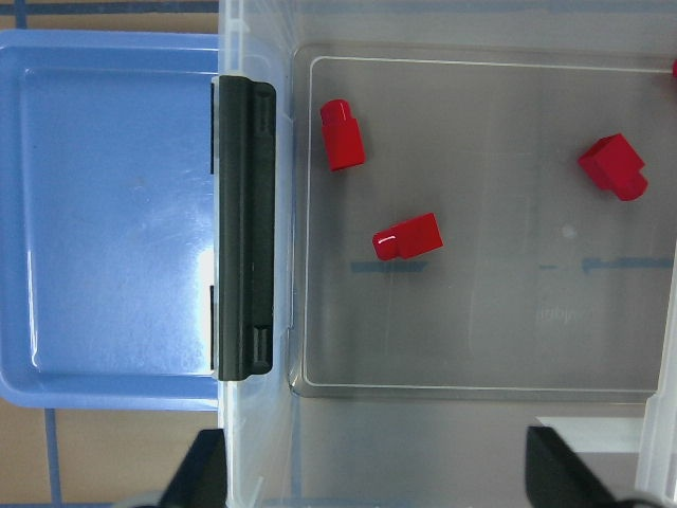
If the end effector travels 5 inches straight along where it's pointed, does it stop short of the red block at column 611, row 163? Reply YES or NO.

YES

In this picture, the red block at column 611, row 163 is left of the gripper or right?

Right

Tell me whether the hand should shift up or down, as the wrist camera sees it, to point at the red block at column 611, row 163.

Up

